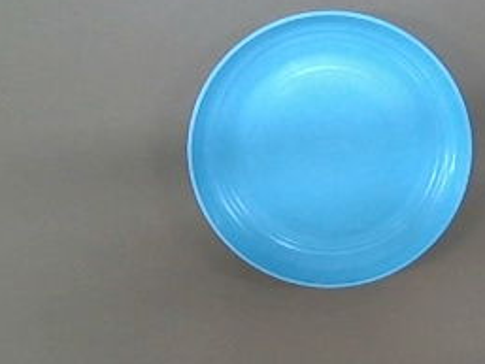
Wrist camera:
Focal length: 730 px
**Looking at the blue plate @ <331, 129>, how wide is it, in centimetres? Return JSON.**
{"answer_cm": 19.6}

